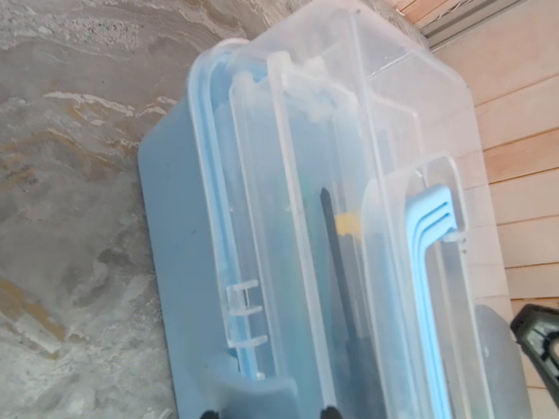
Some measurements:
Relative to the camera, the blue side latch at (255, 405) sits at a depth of 9 cm.
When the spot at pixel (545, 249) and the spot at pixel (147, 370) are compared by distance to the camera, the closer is the spot at pixel (147, 370).
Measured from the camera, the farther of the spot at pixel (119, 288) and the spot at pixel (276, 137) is the spot at pixel (119, 288).
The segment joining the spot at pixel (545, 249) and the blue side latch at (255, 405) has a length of 63 cm.
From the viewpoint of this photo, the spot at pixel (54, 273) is 15 cm away.
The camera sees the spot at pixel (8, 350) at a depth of 13 cm.
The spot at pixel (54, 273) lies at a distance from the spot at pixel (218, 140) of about 9 cm.
